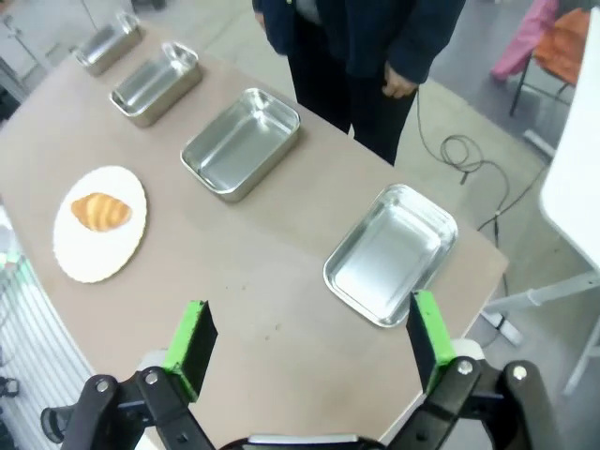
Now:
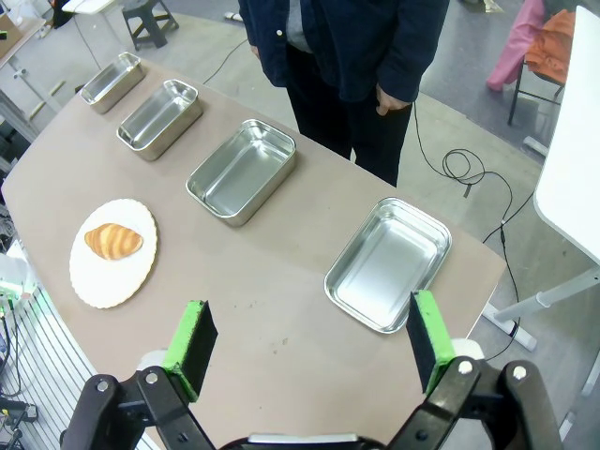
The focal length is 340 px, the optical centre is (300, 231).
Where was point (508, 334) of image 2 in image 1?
[495, 327]
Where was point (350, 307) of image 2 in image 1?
[348, 296]
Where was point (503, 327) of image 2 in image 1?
[491, 320]
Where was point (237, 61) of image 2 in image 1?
[240, 27]
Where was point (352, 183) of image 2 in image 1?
[357, 164]
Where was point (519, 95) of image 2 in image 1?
[523, 87]
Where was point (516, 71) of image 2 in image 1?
[522, 64]
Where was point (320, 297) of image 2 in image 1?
[317, 283]
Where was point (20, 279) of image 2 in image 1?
[4, 247]
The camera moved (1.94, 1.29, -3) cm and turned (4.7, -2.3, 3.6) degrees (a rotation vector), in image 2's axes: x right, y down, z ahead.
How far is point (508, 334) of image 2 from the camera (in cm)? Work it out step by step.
In image 1: (495, 327)
Lens distortion: too large to triangulate
Depth by eye ≈ 118.6 cm
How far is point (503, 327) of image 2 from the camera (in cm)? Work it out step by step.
In image 1: (491, 320)
Lens distortion: too large to triangulate
Depth by eye ≈ 119.8 cm
